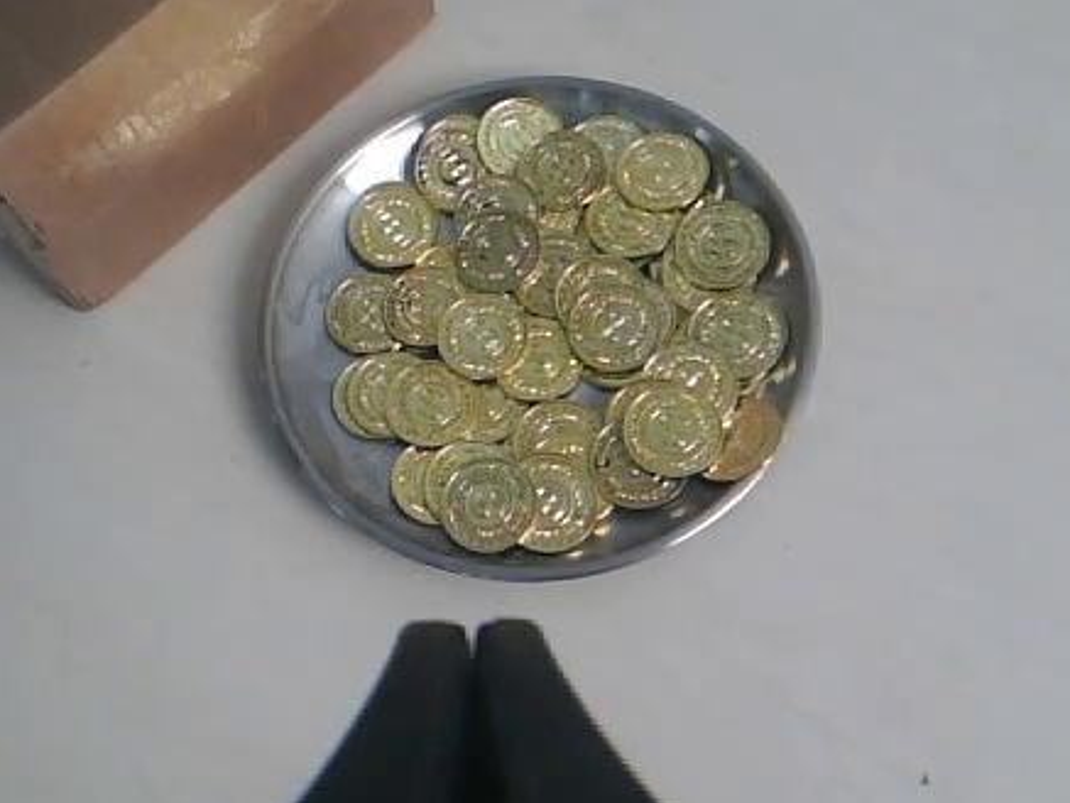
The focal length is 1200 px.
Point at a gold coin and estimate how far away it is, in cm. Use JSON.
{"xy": [664, 172], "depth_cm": 45.5}
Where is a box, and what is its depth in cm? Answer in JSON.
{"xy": [104, 57], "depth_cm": 39.7}
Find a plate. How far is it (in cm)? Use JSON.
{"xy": [348, 471], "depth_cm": 43.2}
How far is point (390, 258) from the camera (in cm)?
46.6
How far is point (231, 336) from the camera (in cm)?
46.8
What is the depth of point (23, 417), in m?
0.466
